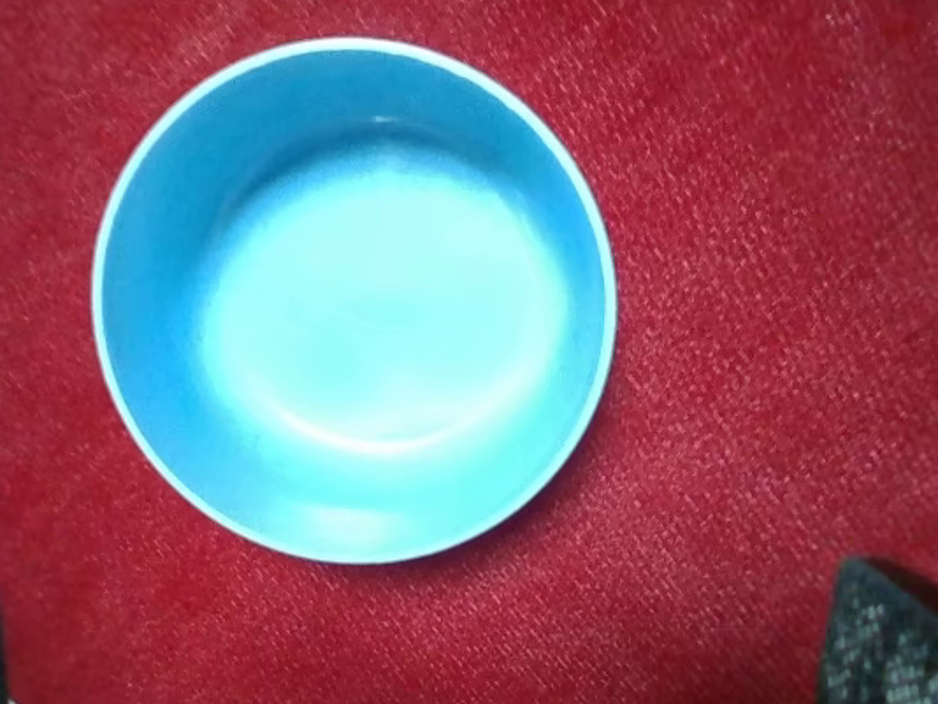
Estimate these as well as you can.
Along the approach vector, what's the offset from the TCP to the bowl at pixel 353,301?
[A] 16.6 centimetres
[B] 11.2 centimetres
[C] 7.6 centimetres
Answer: A
